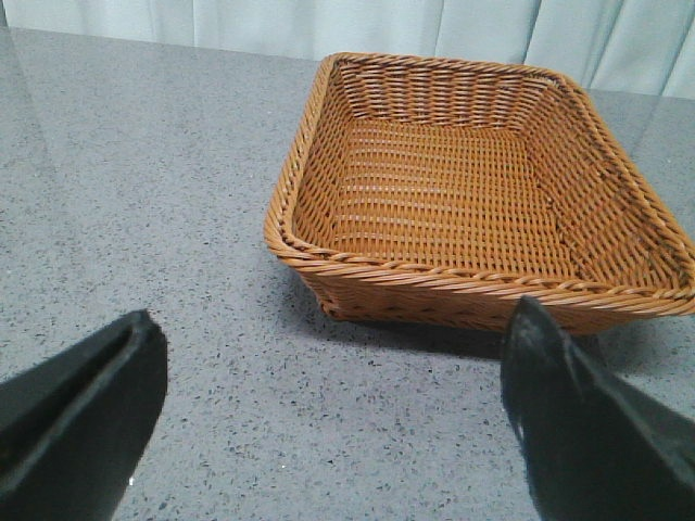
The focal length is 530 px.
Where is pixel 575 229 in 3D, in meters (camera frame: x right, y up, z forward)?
(0.166, 0.005, 0.393)

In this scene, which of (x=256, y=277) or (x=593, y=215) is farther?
(x=593, y=215)

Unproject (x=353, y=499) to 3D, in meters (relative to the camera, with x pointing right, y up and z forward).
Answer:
(0.002, -0.118, 0.239)

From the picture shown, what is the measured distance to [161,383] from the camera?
9.7 cm

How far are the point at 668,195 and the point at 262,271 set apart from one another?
0.381 m

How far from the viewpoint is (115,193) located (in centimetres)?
42.1

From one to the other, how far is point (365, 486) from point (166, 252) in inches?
8.22

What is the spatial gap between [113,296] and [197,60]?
0.440 metres

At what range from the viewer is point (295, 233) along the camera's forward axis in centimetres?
30.2

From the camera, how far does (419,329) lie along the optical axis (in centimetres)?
32.7

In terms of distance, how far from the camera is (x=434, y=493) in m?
0.245

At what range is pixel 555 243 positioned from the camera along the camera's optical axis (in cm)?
39.5

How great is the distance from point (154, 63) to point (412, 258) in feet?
1.521

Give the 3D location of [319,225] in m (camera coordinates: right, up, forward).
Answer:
(-0.020, 0.008, 0.366)

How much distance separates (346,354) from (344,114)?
0.942 feet

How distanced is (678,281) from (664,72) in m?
0.532

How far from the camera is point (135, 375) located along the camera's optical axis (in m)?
0.087

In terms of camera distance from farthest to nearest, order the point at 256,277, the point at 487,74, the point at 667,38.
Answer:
the point at 667,38, the point at 487,74, the point at 256,277

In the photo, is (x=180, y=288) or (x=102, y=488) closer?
(x=102, y=488)

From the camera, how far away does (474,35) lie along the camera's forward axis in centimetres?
67.9

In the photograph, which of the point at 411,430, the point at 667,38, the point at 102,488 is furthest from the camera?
the point at 667,38

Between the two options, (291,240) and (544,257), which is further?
(544,257)

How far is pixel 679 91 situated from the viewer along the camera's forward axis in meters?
0.710
